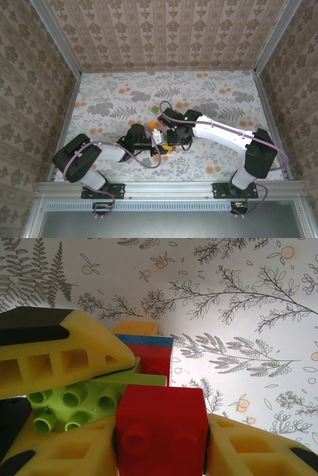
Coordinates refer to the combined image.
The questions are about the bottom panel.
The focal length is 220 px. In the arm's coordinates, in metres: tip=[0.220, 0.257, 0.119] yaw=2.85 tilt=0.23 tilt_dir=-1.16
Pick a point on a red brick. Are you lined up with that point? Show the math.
Red brick: pixel (160, 422)
Where the gripper would land: (161, 424)
Offset right in the image ≈ 0.001 m
Offset up in the image ≈ 0.013 m
Image right, in the arm's axes = (cos(yaw), sin(yaw)) = (cos(2.85), sin(2.85)) = (-0.958, 0.287)
Image up, in the arm's axes = (-sin(yaw), cos(yaw)) = (-0.287, -0.958)
Move = offset right × image right + offset up × image up = 0.001 × (-0.958, 0.287) + 0.013 × (-0.287, -0.958) = (-0.005, -0.012) m
Goal = tip + move = (0.220, 0.257) + (-0.005, -0.012) = (0.215, 0.245) m
Distance to move = √((-0.005)² + (-0.012)²) = 0.013 m
Lined up (within 0.02 m)? 0.013 < 0.02, so yes
